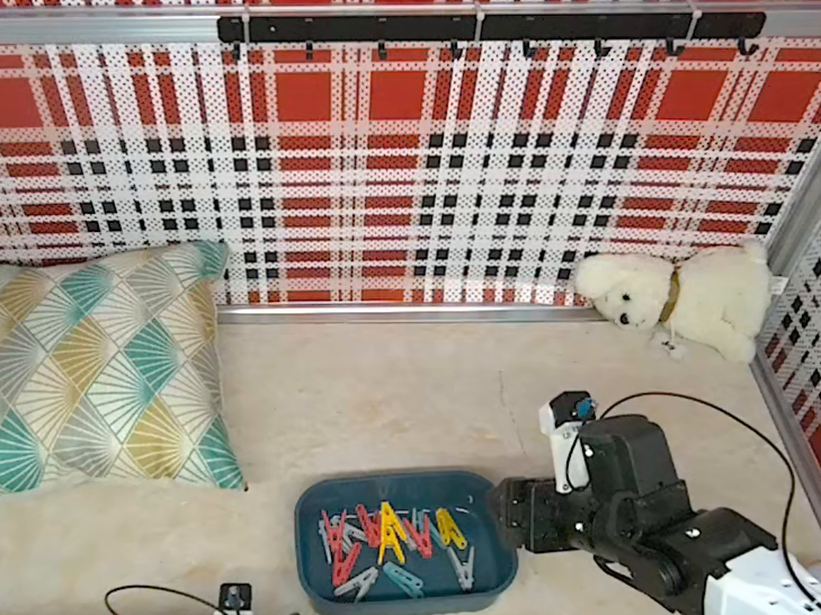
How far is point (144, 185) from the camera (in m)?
1.123
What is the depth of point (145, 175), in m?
1.109
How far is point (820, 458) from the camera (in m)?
1.128
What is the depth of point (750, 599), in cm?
55.0
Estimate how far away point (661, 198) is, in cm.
114.6
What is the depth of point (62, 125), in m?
1.041
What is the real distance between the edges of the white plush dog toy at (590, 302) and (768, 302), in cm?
23.4
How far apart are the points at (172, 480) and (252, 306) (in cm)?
43.3
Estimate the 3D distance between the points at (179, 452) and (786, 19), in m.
0.830
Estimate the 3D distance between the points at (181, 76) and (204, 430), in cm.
42.6
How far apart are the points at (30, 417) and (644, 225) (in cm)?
87.4
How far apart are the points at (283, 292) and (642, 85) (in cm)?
57.5
